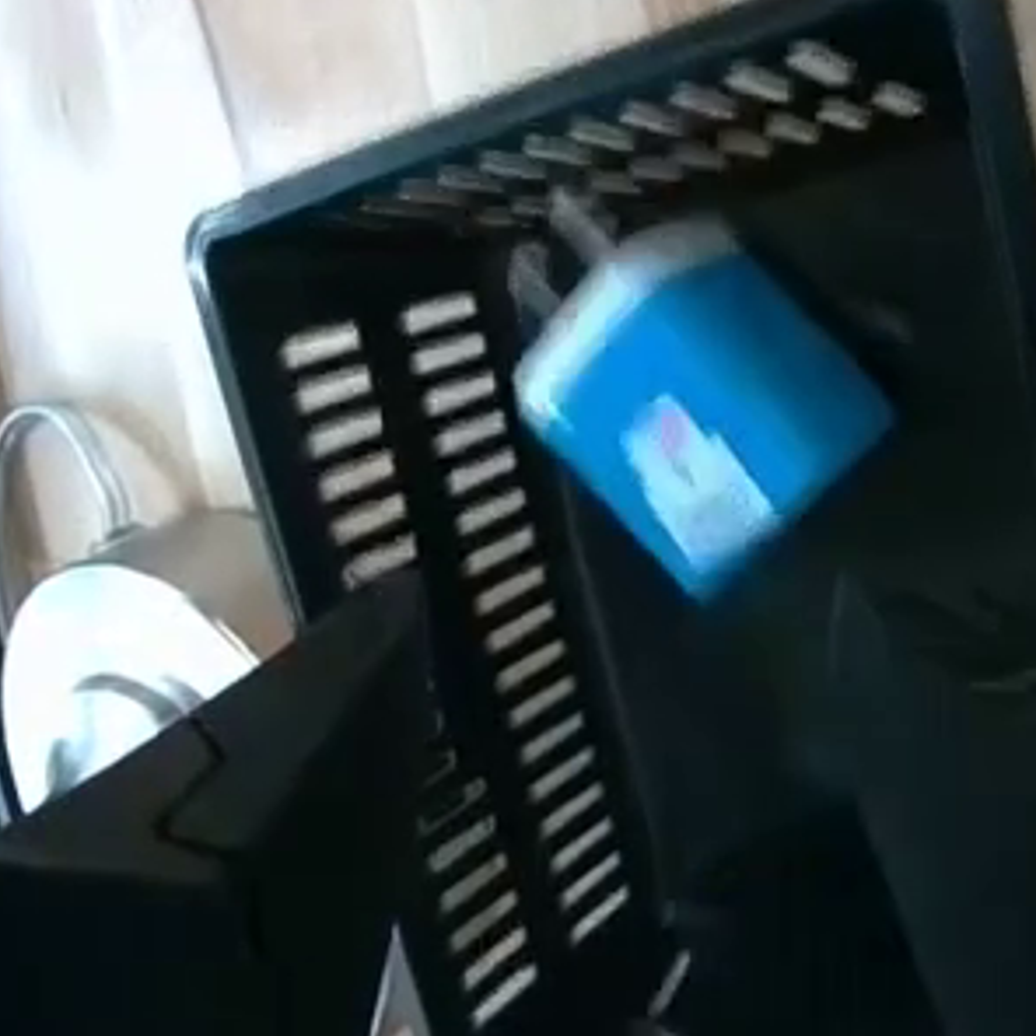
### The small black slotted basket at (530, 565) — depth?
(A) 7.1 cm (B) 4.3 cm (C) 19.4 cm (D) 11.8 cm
(C)

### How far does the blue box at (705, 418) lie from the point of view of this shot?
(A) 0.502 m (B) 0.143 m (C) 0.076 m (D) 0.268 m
(B)

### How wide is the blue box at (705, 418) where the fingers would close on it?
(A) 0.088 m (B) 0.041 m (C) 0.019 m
(B)

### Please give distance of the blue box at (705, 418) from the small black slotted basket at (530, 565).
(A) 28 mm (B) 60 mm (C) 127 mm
(B)

